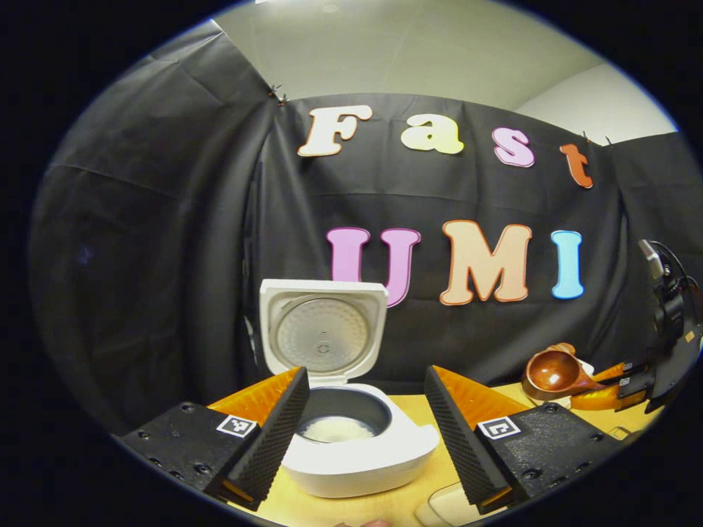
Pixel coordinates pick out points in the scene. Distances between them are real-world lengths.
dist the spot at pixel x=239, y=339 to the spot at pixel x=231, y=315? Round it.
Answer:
roughly 11 centimeters
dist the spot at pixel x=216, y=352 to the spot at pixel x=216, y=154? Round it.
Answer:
roughly 69 centimeters
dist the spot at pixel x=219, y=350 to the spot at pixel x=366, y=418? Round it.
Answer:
roughly 50 centimeters
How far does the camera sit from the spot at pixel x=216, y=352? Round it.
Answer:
The camera is 60 centimeters from the spot at pixel x=216, y=352.
